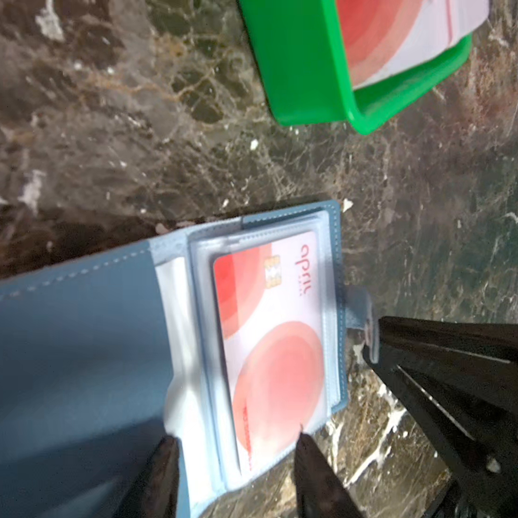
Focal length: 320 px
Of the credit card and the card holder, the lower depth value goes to the card holder.
